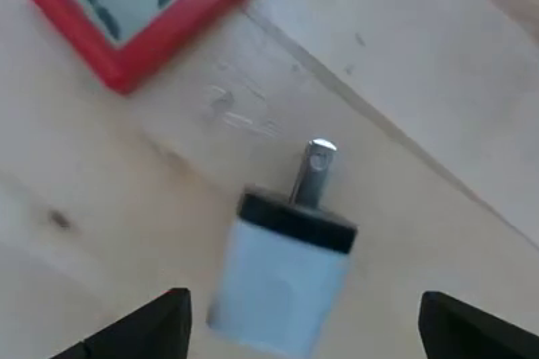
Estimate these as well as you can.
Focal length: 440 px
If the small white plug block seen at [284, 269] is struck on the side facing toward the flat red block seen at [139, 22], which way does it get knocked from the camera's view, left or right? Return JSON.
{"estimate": "right"}
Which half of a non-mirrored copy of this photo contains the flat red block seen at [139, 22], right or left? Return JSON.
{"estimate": "left"}
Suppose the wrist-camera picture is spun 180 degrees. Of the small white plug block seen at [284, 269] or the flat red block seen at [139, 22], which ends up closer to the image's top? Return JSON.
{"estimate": "the small white plug block"}
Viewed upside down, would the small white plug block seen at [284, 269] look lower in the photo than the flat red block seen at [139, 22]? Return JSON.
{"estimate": "no"}
